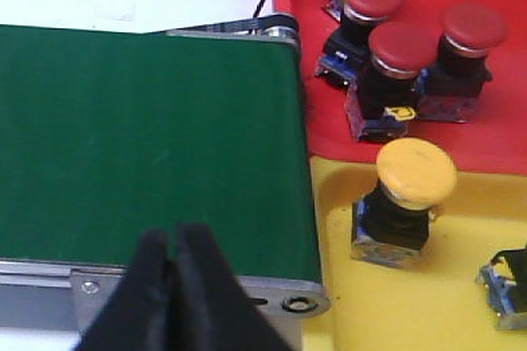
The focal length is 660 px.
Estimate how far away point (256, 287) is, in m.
0.287
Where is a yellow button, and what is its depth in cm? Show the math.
Pixel: (417, 171)
Edges: (397, 140), (436, 203)
Span in the image = sqrt((436 - 397)^2 + (203 - 140)^2) = 74 px
True span ≈ 3.5 cm
Depth = focal length * true span / span in the image = 660 * 3.5 / 74 = 31.2 cm
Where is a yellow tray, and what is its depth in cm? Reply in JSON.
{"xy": [408, 342], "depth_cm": 34.4}
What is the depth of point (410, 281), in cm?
36.6
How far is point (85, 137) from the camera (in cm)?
33.6
